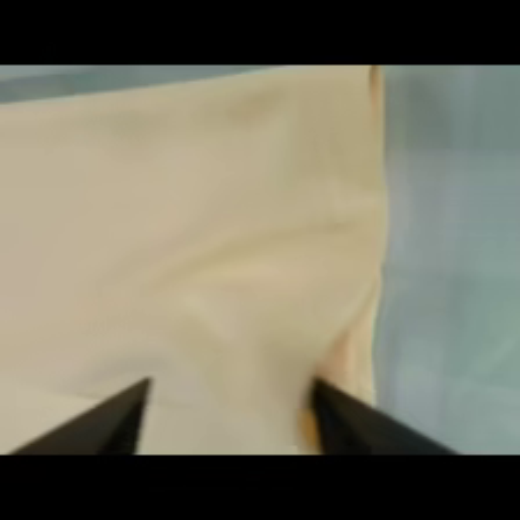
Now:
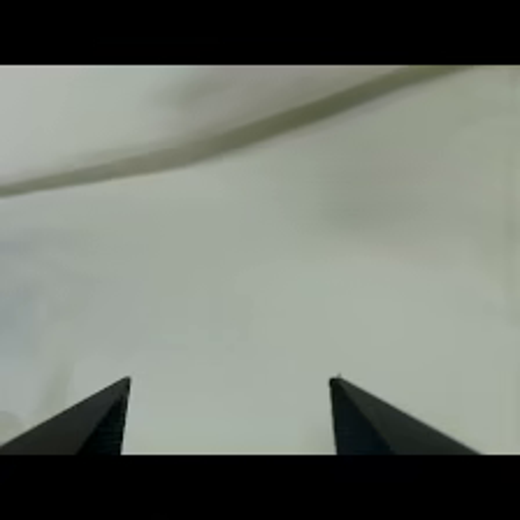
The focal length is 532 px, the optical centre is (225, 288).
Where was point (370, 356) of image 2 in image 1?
out of view
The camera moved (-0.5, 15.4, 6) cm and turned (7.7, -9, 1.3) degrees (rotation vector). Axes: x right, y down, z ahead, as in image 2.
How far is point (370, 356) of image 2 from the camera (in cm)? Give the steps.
In image 1: out of view, so can't triangulate
Estimated depth ≈ 22.7 cm
